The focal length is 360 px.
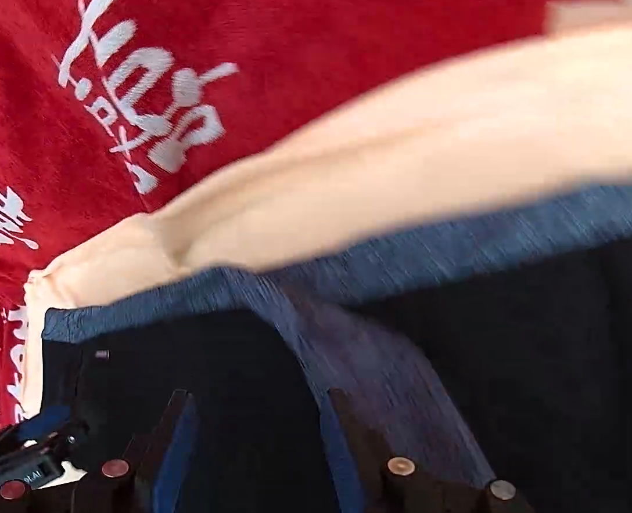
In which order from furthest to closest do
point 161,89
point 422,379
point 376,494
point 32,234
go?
point 32,234 → point 161,89 → point 422,379 → point 376,494

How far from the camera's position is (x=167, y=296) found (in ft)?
0.774

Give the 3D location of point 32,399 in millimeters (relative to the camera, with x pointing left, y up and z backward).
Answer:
(508, -246, -455)

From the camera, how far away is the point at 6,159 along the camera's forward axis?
11.05 inches

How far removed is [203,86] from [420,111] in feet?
0.448

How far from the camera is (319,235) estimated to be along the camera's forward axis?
21.4 centimetres

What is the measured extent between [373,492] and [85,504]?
0.064 metres

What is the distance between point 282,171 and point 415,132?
0.297 ft

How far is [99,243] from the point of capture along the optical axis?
391mm

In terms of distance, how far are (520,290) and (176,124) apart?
240 mm

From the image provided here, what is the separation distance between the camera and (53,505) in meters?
0.049

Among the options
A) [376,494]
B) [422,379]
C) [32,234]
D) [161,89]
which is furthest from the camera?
[32,234]

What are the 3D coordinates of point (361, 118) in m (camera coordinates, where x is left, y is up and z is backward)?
(-0.029, 0.083, -0.204)

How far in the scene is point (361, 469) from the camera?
74 mm

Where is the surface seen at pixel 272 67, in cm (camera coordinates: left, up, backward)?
(2.2, 11.9, -19.9)

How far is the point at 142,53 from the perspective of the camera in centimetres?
18.5

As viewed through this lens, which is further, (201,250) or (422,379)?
(201,250)

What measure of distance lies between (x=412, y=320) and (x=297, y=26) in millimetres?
171

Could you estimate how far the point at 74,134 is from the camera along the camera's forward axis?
0.866 ft

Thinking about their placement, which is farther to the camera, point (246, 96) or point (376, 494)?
point (246, 96)

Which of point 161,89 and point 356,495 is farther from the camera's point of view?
point 161,89

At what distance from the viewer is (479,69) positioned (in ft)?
0.549

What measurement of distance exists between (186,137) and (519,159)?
219mm
